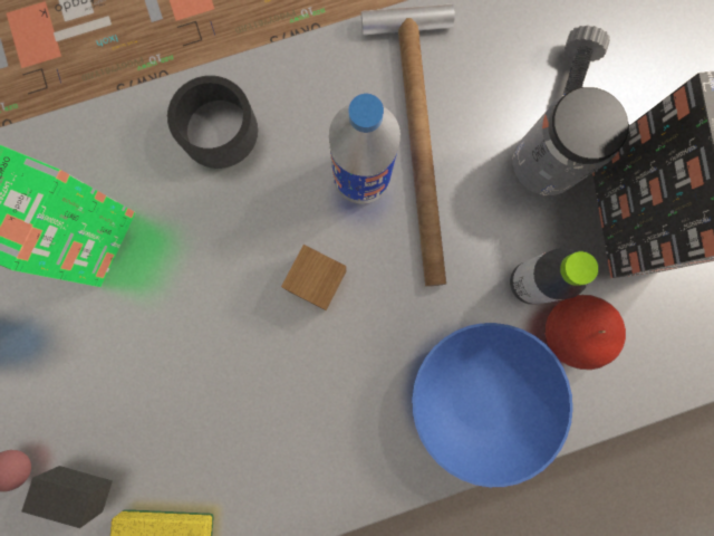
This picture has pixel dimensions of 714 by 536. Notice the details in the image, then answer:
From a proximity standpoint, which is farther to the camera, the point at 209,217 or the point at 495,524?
the point at 495,524

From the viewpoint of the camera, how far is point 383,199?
66.9 centimetres

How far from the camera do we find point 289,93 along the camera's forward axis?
68.3 centimetres

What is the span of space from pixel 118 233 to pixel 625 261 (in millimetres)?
570

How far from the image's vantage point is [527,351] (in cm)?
62.2

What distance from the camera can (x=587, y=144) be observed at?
543 mm

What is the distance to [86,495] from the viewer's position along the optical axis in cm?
57.5

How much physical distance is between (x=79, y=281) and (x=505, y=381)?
48.2cm

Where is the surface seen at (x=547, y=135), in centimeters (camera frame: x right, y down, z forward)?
(19.0, -13.2, 56.2)

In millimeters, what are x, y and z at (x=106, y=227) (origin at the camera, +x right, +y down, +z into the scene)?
(-272, -44, 610)

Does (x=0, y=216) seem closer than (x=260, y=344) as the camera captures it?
Yes

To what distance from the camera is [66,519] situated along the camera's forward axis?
572 millimetres

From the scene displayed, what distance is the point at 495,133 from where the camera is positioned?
0.68 metres

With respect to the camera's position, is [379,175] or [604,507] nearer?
[379,175]

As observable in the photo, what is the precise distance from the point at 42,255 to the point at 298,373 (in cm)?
28.8

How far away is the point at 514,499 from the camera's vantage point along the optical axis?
0.85 metres

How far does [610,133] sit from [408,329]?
0.29 m
